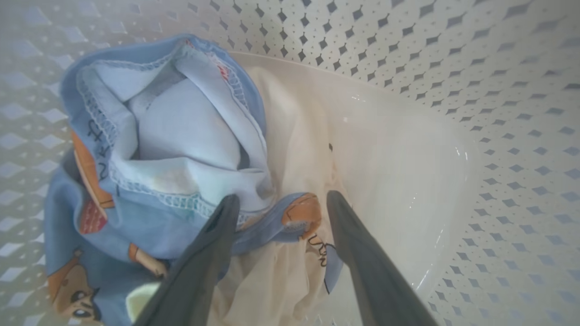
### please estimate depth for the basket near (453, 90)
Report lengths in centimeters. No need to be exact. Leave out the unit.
12

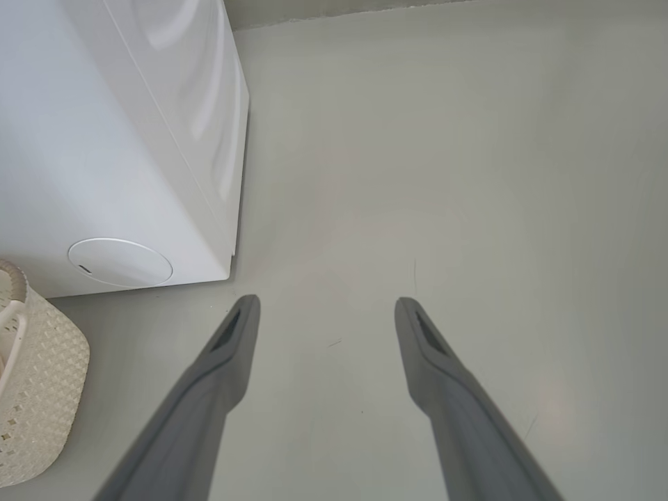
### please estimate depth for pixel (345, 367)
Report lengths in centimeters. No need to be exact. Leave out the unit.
36

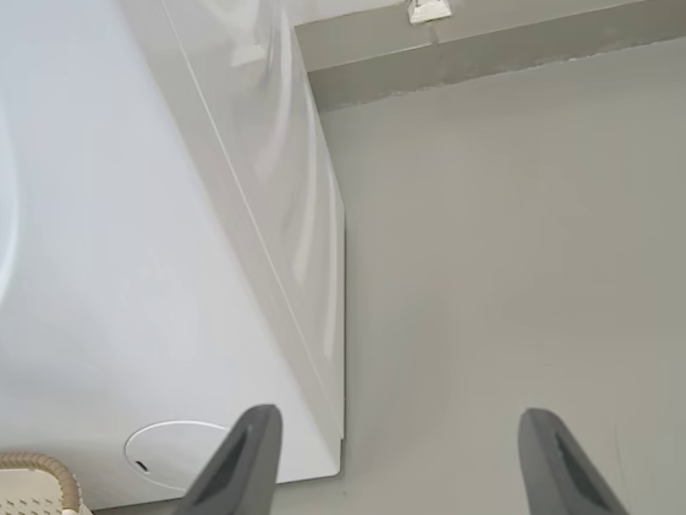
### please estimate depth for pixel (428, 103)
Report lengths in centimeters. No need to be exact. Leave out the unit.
98

